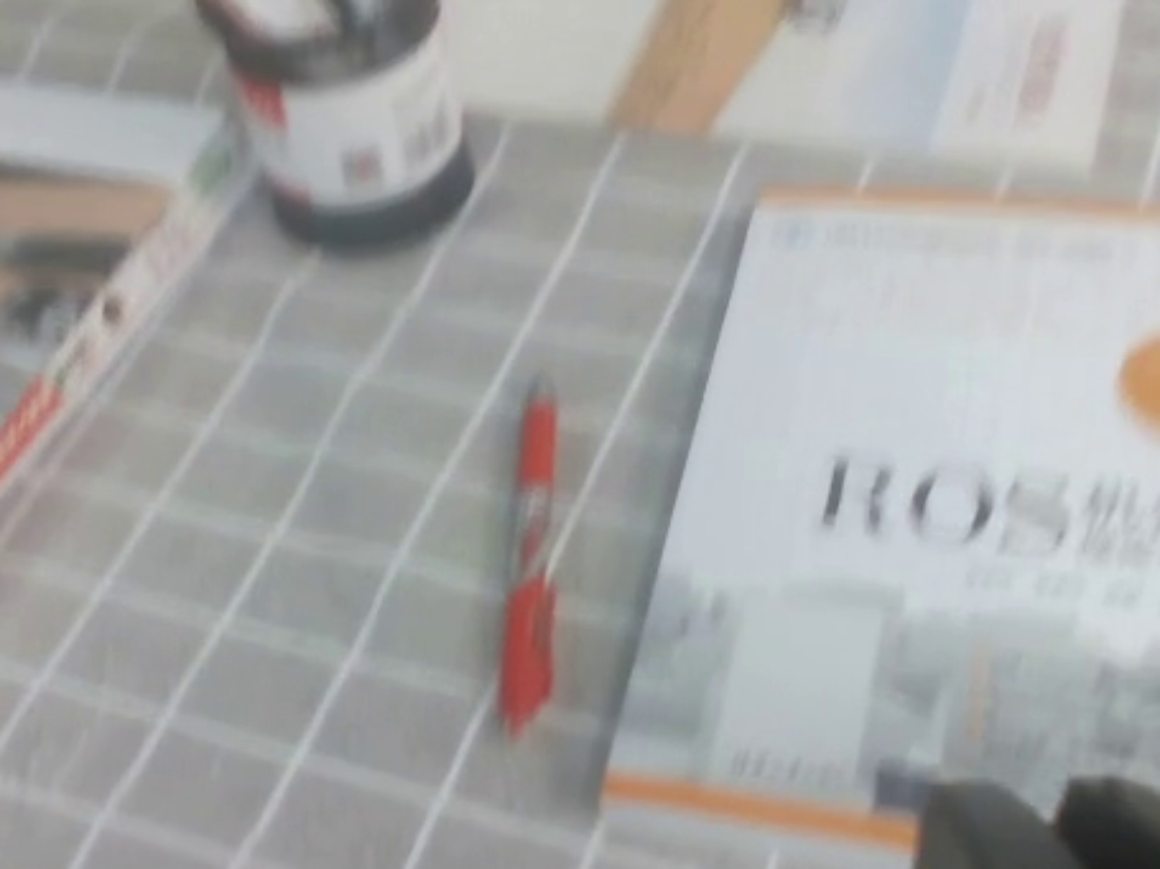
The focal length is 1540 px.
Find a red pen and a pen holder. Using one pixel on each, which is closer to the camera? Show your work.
Red pen: pixel (531, 564), depth ≈ 48.9 cm
Pen holder: pixel (350, 115), depth ≈ 54.3 cm
Depths: 48.9 < 54.3
Answer: red pen
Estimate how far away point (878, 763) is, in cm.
41.7
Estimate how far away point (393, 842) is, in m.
0.444
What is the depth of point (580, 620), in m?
0.477
